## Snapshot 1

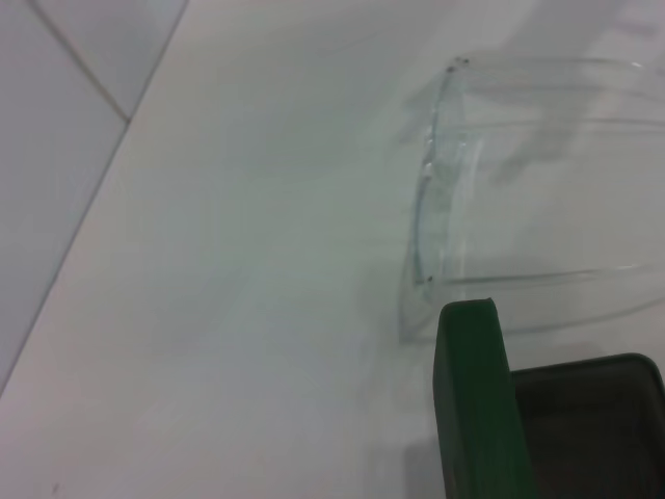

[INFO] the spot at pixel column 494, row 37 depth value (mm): 420
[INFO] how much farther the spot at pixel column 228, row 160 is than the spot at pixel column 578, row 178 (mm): 105
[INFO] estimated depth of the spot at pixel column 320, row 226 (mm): 384
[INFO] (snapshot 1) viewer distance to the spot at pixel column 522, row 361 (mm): 296
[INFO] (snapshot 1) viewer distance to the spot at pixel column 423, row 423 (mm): 297
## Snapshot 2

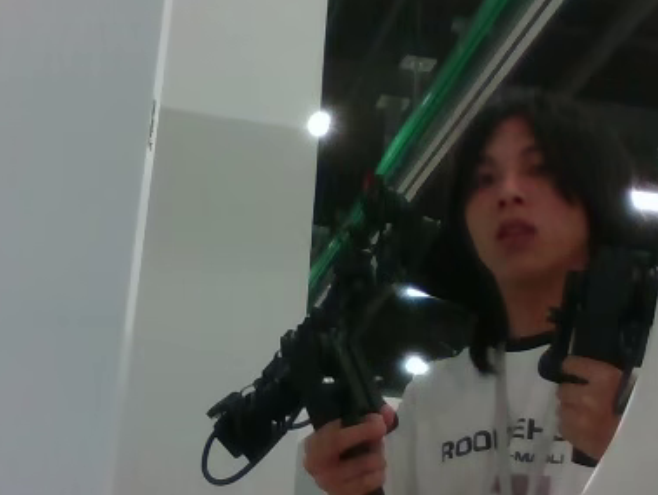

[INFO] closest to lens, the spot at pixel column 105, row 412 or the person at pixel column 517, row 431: spot at pixel column 105, row 412
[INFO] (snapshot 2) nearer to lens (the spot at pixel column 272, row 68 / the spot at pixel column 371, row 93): spot at pixel column 272, row 68
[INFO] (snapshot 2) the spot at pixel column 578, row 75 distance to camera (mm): 5107
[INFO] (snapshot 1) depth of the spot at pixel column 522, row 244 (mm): 329
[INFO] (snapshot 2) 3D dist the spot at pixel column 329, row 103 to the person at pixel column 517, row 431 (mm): 4775
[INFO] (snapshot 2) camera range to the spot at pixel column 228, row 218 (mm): 2031
